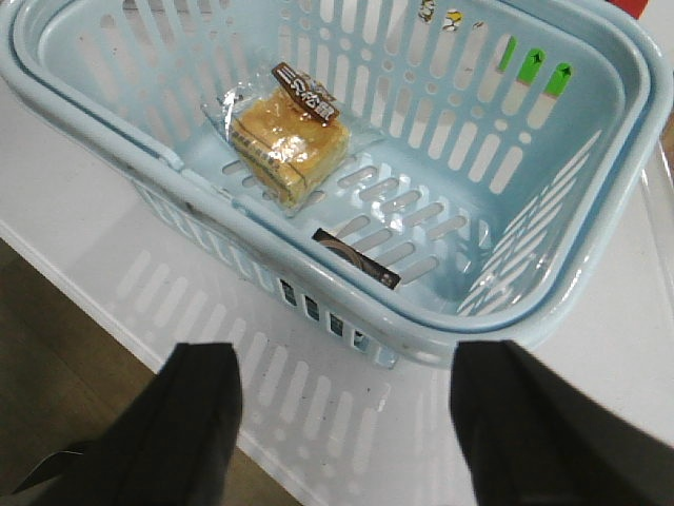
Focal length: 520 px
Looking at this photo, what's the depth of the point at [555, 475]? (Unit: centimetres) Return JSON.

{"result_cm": 7.3}

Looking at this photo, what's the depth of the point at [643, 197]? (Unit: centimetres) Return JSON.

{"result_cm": 45.5}

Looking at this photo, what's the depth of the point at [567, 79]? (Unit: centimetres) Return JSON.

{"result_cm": 31.7}

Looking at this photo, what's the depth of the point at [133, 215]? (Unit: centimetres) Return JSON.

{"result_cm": 43.0}

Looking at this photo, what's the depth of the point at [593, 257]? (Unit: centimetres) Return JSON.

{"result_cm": 21.6}

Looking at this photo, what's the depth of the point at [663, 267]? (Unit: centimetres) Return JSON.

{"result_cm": 42.5}

